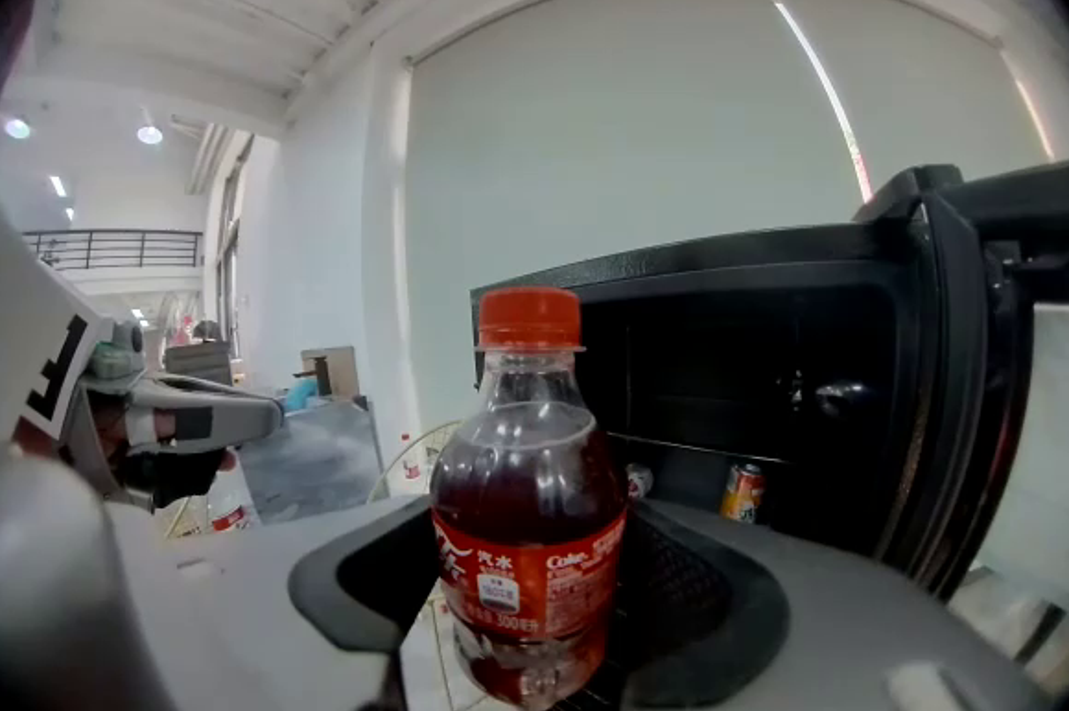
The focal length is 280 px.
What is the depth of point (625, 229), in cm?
76.0
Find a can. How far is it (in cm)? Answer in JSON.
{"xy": [745, 485], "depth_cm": 33.7}
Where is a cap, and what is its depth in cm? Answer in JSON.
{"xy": [520, 317], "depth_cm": 6.8}
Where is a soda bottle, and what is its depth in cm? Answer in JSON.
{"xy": [528, 494], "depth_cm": 6.1}
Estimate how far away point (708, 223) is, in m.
0.652
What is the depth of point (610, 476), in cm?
7.1
